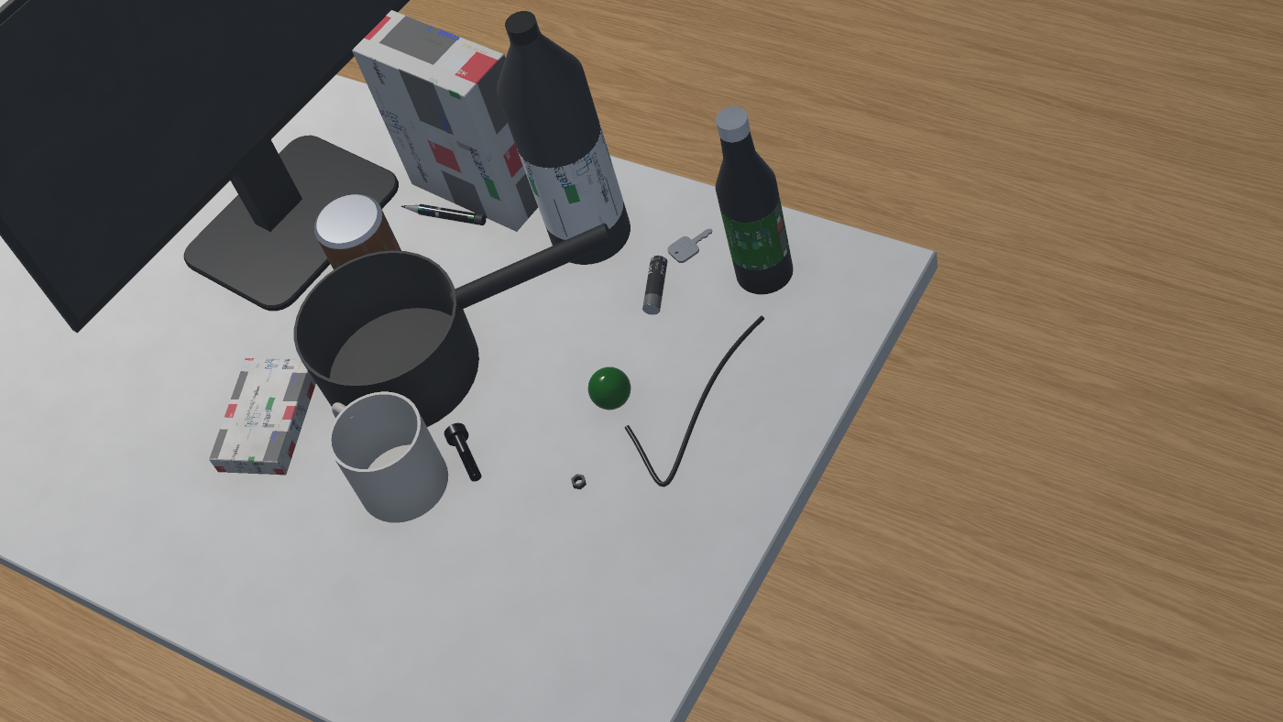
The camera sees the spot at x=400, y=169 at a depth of 6.5 feet.
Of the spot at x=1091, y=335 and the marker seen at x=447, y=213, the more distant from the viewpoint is the spot at x=1091, y=335.
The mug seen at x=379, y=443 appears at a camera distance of 5.6 feet.
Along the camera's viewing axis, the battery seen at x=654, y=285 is 5.8 feet out.
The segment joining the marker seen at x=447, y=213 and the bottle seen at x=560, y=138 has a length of 0.9 feet.
